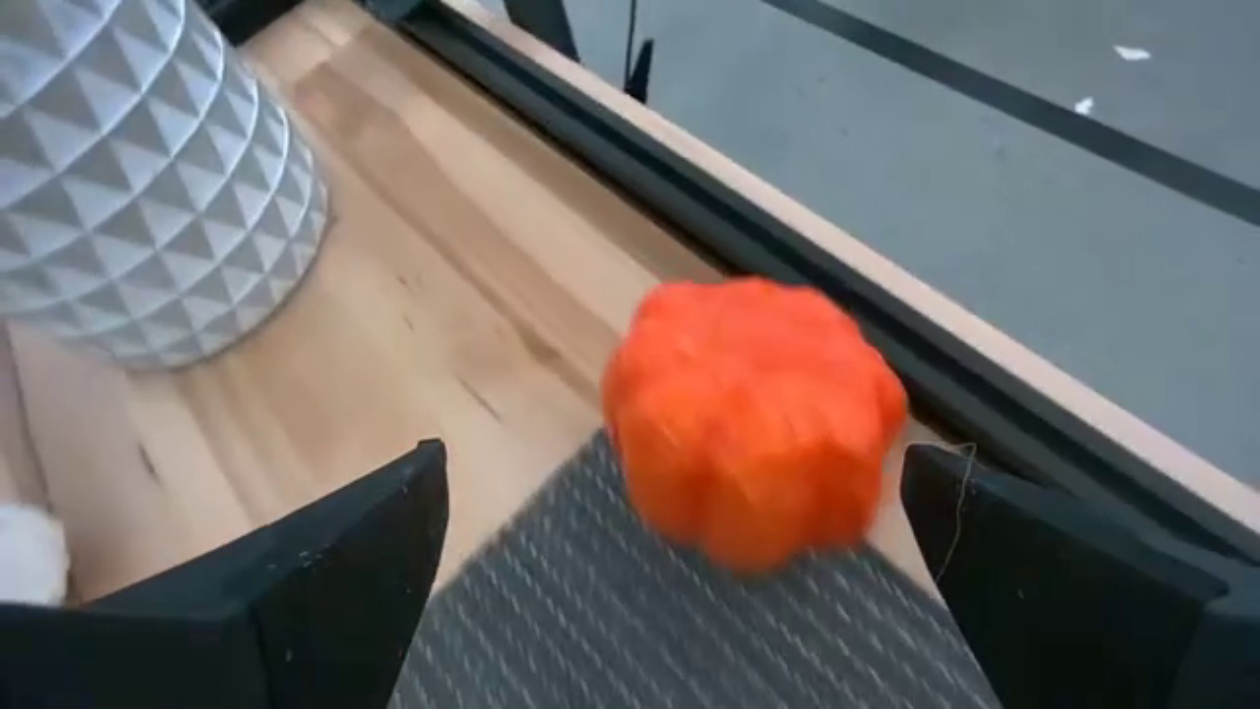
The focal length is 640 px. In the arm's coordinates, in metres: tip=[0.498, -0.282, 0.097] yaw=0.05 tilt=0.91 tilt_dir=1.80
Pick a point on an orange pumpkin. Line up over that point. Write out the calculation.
Orange pumpkin: pixel (755, 396)
Where the gripper would land: (716, 539)
Gap right in the image ≈ 0.012 m
Gap up in the image ≈ 0.025 m
Image right, in the arm's axes = (cos(yaw), sin(yaw)) = (cos(0.05), sin(0.05)) = (0.999, 0.050)
Image up, in the arm's axes = (-sin(yaw), cos(yaw)) = (-0.050, 0.999)
Move = gap right * image right + gap up * image up = 0.012 * (0.999, 0.050) + 0.025 * (-0.050, 0.999) = (0.011, 0.026) m
New position = tip + move = (0.498, -0.282) + (0.011, 0.026) = (0.509, -0.256) m
Length of the move = sqrt(0.011^2 + 0.026^2) = 0.028 m
Lined up already (within 0.02 m)? 0.028 >= 0.02, so no
